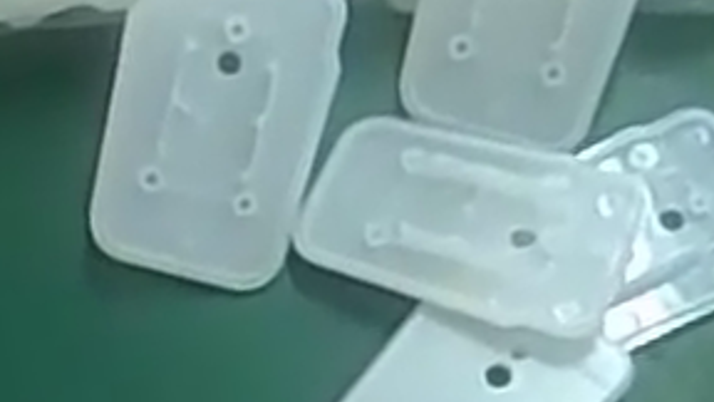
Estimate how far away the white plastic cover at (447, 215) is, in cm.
38.0
